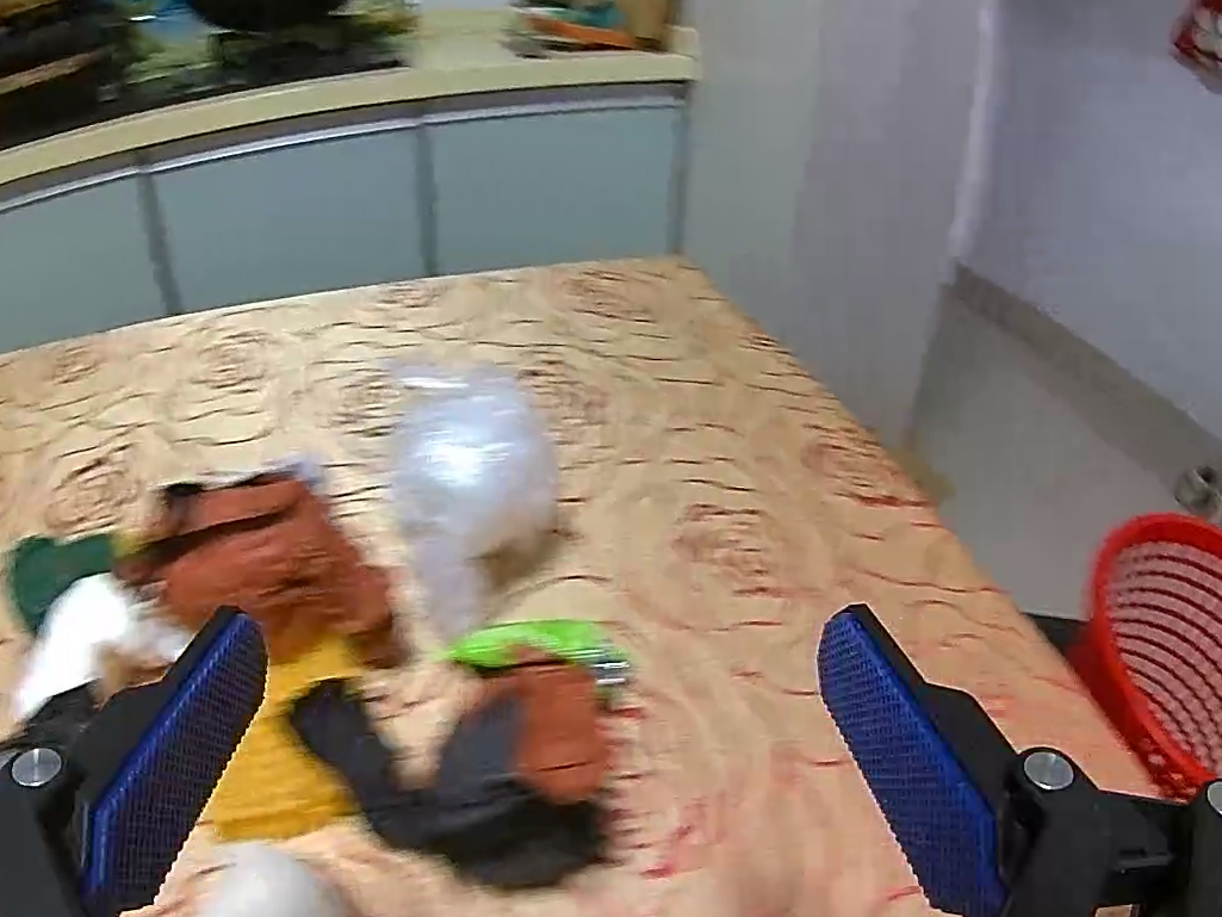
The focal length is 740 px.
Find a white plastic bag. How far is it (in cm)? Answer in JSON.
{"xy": [475, 463], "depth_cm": 26.5}
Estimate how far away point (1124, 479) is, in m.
1.32
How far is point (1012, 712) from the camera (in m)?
0.23
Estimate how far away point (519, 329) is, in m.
0.48
